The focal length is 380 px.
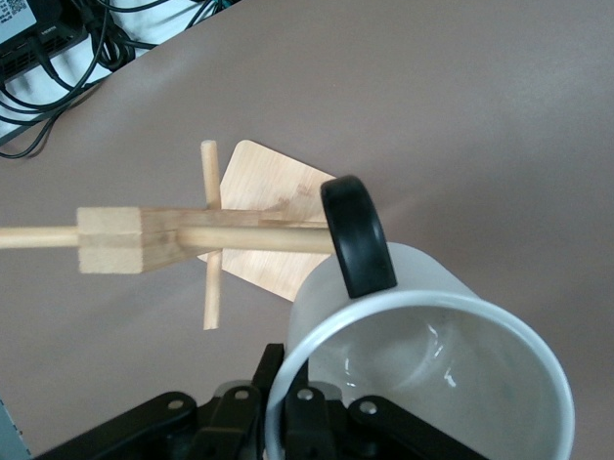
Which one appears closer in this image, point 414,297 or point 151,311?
point 414,297

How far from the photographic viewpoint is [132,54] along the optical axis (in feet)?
1.587

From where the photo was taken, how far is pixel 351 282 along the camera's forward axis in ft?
0.381

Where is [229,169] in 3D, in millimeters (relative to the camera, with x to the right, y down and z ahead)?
(-96, -75, 470)

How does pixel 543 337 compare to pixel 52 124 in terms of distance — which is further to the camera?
pixel 52 124

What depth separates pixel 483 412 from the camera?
0.511ft

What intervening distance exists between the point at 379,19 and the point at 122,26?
1.074 ft

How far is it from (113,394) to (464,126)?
22.47 inches

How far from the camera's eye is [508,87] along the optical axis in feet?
1.453

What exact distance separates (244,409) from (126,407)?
0.496 meters

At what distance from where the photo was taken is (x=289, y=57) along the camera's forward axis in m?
0.467

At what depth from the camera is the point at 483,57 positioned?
0.445m

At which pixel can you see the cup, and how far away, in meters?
[431,328], 0.197 meters

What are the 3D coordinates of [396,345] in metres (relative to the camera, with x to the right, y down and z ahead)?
(0.048, 0.062, 0.201)

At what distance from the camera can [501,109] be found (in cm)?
44.5

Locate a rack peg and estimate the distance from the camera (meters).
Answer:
(257,239), 0.156 meters

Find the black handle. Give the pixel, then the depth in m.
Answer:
[356, 237], 0.115 m

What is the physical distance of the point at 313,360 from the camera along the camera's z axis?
202mm

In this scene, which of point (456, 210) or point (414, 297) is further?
point (456, 210)

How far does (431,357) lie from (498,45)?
408 mm
